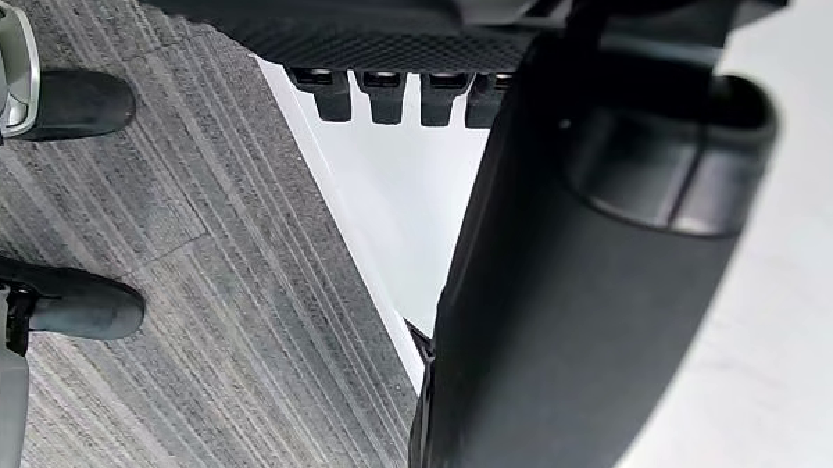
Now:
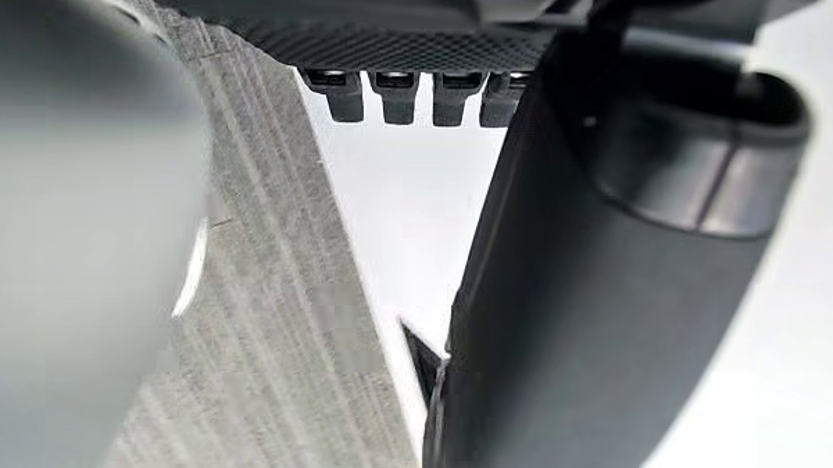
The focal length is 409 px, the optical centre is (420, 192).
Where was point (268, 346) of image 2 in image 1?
[268, 365]
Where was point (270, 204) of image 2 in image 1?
[248, 212]
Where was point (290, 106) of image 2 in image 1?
[258, 100]
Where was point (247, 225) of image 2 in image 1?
[225, 238]
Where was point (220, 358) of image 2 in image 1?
[215, 385]
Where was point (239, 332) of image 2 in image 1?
[233, 354]
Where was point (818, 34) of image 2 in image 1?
out of view
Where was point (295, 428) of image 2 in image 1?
[309, 447]
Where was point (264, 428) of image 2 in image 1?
[276, 452]
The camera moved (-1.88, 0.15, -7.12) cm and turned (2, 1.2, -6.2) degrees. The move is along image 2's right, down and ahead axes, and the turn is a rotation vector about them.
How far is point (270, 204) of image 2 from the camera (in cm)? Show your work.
Match in image 1: (248, 212)
Lens distortion: small
With the camera's turn undone = (248, 212) rotated by (-2, -1.2, 6.2) degrees = (236, 207)
Disparity in x = 236 - 270 = -34 px
Pixels from centre = 236 - 420 = -184 px
Depth = (focal length * move right - pixels from centre * move ahead) / disparity = (409 * (-1.88) - (-184) * (-7.12)) / (-34) = (-768.92 - 1310.08) / (-34) = -2079 / (-34) = 61.1 cm
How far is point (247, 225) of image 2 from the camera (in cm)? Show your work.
Match in image 1: (225, 238)
Lens distortion: small
With the camera's turn undone = (225, 238) rotated by (-2, -1.2, 6.2) degrees = (209, 231)
Disparity in x = 209 - 247 = -38 px
Pixels from centre = 209 - 420 = -211 px
Depth = (focal length * move right - pixels from centre * move ahead) / disparity = (409 * (-1.88) - (-211) * (-7.12)) / (-38) = (-768.92 - 1502.32) / (-38) = -2271.24 / (-38) = 59.8 cm
